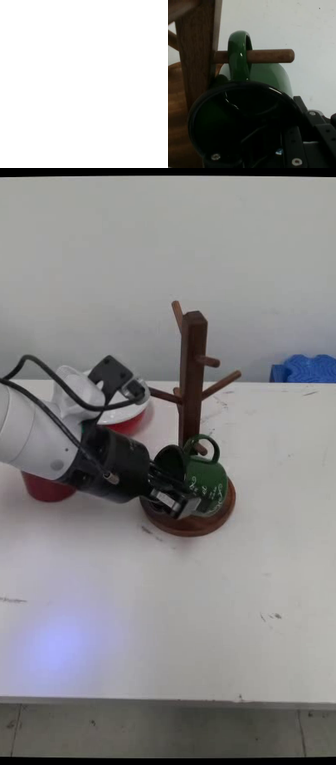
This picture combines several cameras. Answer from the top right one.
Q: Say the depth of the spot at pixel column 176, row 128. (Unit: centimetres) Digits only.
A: 24.2
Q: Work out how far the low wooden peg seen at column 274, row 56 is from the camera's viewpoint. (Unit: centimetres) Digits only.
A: 14.1
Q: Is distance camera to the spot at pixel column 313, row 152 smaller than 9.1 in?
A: Yep
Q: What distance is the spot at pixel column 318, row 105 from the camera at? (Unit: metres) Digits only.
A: 0.326
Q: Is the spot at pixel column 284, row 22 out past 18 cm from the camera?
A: Yep
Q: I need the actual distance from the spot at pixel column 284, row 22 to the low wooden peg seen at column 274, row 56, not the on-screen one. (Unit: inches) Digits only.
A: 10.8
